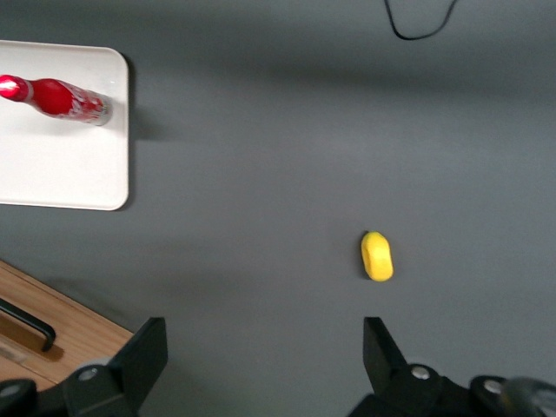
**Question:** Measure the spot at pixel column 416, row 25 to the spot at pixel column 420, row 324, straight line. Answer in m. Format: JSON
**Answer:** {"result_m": 0.524}

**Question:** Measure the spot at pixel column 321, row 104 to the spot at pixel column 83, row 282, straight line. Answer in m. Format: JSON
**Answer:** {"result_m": 0.528}

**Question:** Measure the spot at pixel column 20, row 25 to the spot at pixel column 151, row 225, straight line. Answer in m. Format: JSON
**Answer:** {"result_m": 0.383}

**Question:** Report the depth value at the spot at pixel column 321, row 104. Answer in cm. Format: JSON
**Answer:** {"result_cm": 56.1}

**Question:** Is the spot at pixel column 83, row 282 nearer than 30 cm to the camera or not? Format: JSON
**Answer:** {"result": false}

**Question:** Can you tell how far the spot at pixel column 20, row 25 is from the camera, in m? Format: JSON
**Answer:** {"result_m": 0.540}

